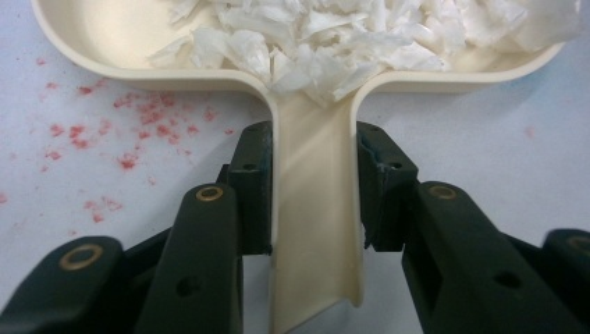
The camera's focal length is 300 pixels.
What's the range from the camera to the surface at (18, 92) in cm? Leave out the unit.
11

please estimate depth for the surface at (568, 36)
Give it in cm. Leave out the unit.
9

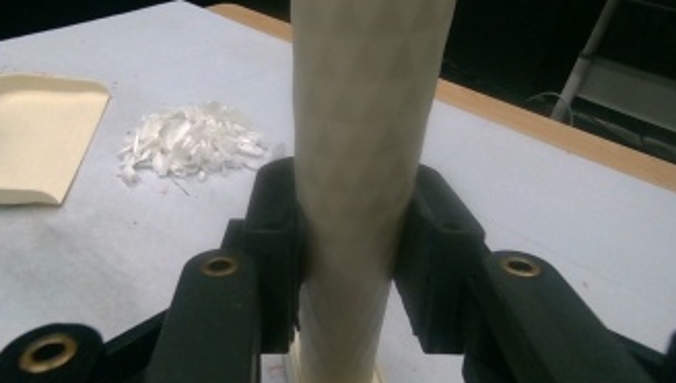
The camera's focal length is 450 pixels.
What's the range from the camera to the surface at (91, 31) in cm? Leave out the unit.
56

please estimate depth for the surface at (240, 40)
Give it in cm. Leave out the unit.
59

